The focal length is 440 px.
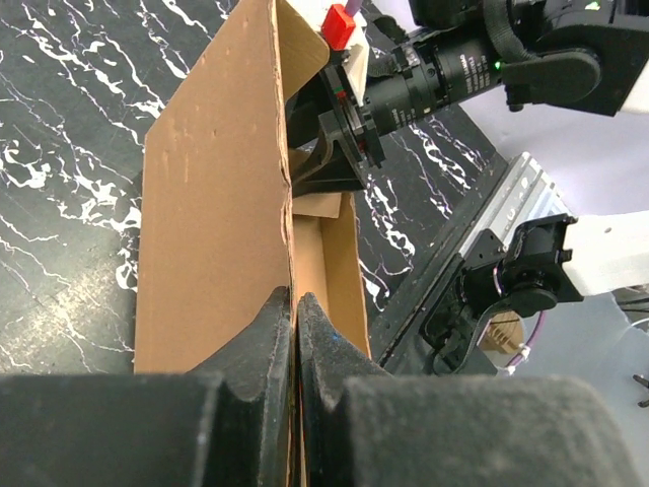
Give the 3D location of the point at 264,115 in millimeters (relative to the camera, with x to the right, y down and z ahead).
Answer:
(-25, -52, 177)

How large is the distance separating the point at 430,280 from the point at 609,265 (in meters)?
0.19

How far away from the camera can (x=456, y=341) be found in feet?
1.70

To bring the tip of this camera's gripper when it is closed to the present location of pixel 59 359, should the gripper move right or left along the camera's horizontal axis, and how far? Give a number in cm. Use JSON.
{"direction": "left", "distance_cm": 19.3}

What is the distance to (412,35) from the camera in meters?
0.33

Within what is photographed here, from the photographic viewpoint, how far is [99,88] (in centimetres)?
40.4

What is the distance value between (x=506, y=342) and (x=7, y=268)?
54.3cm

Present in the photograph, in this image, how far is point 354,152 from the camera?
322 millimetres

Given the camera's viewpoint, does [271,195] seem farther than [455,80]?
No

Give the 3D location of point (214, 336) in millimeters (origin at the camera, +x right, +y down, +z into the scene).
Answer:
(-45, 38, 178)

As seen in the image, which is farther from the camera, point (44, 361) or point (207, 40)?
point (207, 40)

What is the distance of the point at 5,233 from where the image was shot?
329mm

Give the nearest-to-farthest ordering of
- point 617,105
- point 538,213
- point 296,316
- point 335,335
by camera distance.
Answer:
point 335,335
point 296,316
point 617,105
point 538,213

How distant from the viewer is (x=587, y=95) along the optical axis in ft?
0.94

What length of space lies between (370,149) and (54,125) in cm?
27.8

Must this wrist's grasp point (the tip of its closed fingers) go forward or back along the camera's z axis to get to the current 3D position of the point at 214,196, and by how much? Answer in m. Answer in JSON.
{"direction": "forward", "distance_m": 0.049}

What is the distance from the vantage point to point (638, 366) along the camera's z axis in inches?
27.46

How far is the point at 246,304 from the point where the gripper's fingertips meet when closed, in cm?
2.3

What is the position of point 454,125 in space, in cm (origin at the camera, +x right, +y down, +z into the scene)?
(19.2, -17.5, 65.9)

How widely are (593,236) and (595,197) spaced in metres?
0.34

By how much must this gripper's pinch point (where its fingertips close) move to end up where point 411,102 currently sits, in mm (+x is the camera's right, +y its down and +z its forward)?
(74, -122, 177)

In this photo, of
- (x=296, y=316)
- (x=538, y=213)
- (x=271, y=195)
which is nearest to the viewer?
(x=296, y=316)

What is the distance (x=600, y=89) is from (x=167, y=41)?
0.40 meters

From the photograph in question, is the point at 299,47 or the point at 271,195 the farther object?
the point at 299,47

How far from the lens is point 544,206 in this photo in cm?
70.6

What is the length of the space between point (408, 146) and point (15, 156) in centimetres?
44.5

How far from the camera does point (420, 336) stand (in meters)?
0.51
